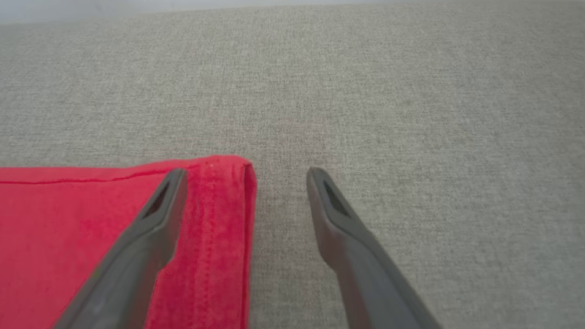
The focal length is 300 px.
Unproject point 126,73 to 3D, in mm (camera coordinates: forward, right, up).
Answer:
(168, -100, 55)

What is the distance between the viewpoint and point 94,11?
1.111 ft

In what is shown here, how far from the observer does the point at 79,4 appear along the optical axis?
1.081ft

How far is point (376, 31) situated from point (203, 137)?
134mm

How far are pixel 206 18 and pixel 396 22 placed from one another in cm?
13.3

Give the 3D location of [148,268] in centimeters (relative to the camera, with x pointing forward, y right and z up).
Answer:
(7.0, -3.4, -2.5)

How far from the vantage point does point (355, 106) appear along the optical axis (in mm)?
155

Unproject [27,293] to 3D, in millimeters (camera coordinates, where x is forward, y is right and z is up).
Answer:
(99, -96, -48)

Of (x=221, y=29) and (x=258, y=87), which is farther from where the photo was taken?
(x=221, y=29)

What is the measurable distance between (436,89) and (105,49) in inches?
8.09

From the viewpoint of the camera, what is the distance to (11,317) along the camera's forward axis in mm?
95

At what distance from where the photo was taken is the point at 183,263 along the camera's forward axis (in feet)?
0.349

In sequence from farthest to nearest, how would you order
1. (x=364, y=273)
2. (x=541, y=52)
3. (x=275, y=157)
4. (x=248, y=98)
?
(x=541, y=52) → (x=248, y=98) → (x=275, y=157) → (x=364, y=273)

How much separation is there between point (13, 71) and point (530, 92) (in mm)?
308

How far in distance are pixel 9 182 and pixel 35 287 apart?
5.5 cm

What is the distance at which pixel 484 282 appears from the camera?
4.49 inches

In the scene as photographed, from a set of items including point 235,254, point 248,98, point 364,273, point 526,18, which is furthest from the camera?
point 526,18

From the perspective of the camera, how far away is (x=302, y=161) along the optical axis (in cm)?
13.6

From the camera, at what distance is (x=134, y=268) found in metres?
0.066

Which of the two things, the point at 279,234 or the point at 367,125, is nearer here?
the point at 279,234

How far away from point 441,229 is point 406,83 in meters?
0.081

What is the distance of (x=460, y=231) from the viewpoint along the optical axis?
12.3 cm

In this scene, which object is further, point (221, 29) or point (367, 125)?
point (221, 29)
